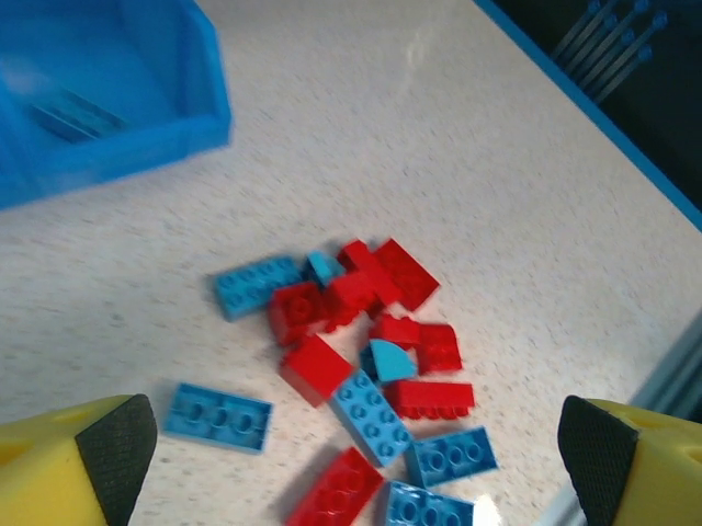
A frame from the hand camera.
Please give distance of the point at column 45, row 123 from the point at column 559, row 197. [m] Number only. 0.553
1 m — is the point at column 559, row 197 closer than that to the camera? yes
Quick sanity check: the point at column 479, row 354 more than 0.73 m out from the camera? no
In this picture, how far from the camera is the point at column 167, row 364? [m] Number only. 0.300
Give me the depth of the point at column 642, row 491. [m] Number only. 0.068
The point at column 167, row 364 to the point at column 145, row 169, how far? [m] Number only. 0.162
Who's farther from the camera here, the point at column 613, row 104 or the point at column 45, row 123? point at column 613, row 104
